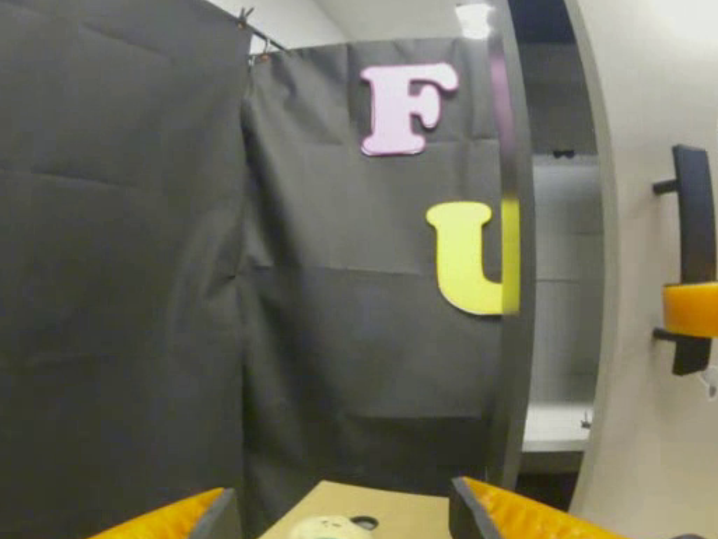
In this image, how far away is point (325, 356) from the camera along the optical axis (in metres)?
1.070

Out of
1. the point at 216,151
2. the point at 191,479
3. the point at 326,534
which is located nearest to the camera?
the point at 326,534

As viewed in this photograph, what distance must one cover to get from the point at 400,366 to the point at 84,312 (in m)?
0.712

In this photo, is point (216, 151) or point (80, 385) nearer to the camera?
point (80, 385)

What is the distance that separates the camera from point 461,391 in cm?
100.7

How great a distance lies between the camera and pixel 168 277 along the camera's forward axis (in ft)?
3.087

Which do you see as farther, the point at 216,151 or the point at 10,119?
the point at 216,151

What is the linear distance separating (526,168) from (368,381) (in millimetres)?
790

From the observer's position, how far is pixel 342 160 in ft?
3.830

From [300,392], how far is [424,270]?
1.518ft

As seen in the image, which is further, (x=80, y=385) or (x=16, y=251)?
(x=80, y=385)

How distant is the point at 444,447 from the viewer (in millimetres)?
1009

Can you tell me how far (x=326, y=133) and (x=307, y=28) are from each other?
163.3 cm

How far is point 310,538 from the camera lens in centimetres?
55.0

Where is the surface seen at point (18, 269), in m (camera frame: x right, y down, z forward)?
(-0.608, 0.005, 0.635)

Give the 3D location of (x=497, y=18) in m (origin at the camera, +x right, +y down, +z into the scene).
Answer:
(0.155, -0.310, 0.404)

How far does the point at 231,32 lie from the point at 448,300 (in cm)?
111.2

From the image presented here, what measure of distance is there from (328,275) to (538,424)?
0.724m

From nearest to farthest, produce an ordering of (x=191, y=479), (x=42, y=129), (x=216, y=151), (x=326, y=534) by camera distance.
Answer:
(x=326, y=534) → (x=42, y=129) → (x=191, y=479) → (x=216, y=151)

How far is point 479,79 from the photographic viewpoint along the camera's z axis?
3.826 feet

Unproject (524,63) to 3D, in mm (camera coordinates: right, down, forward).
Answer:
(293, -406, 670)

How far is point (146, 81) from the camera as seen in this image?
89.4 cm

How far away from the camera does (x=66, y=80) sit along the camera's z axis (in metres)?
0.700
